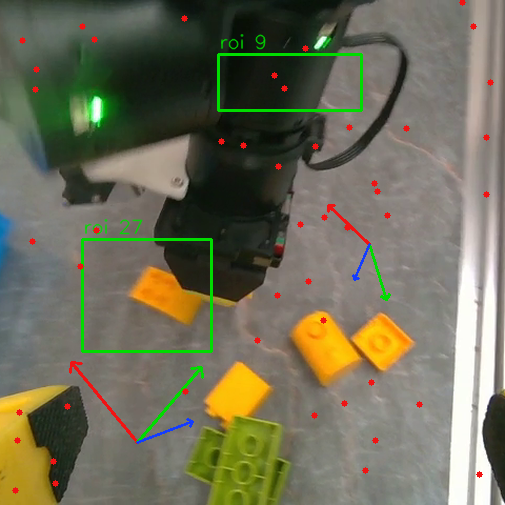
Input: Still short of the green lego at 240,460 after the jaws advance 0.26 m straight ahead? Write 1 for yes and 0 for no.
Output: 0
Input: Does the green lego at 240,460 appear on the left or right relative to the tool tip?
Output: left
